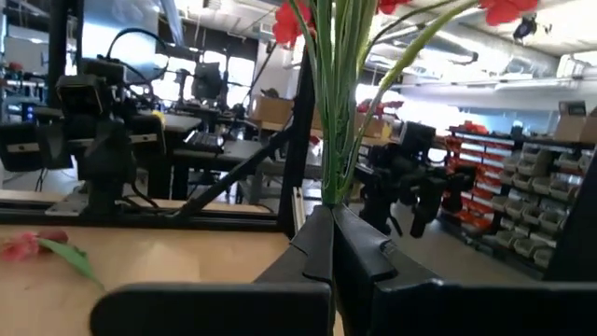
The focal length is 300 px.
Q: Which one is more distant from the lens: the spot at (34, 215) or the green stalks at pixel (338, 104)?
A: the spot at (34, 215)
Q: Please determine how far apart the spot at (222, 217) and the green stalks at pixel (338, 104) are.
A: ~24.2 inches
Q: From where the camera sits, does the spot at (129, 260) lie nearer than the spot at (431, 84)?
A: yes
